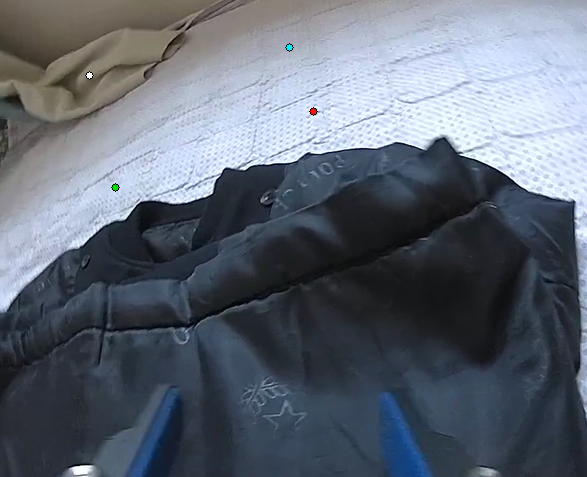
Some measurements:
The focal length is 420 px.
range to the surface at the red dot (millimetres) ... 401
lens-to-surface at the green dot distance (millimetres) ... 495
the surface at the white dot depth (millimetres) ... 761
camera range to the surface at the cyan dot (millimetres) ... 520
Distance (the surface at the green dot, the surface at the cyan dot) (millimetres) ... 290
